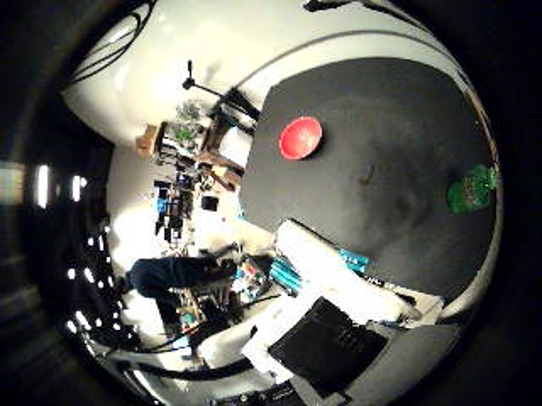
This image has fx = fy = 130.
| nearer the camera, the surface at (282,210) or the surface at (215,131) | surface at (282,210) |
| depth to the surface at (283,166) (centimeters) | 52.9 |
| farther target (the surface at (317,208), the surface at (219,205)) | surface at (219,205) |
